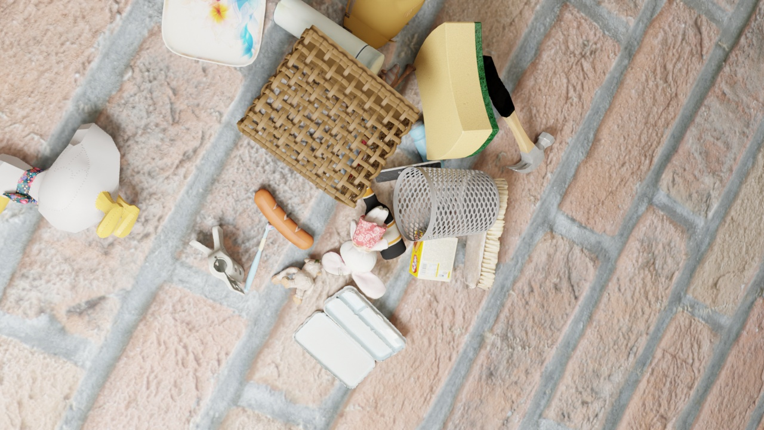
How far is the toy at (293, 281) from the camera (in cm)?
118.1
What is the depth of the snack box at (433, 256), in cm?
125.8
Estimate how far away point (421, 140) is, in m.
1.206
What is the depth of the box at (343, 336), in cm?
124.2
